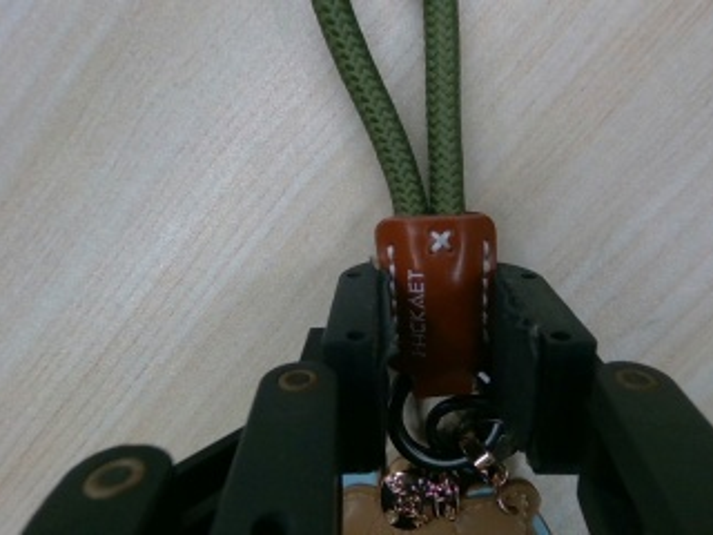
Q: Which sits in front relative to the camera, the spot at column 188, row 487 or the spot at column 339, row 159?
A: spot at column 188, row 487
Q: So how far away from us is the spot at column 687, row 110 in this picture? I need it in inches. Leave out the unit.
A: 4.0
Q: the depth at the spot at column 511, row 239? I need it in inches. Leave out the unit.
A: 4.3
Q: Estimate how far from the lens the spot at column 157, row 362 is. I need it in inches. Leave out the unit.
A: 4.7
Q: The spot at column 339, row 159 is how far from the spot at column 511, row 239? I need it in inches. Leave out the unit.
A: 1.7
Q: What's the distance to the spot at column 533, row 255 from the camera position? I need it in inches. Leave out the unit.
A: 4.3
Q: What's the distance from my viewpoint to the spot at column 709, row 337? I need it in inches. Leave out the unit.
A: 4.3
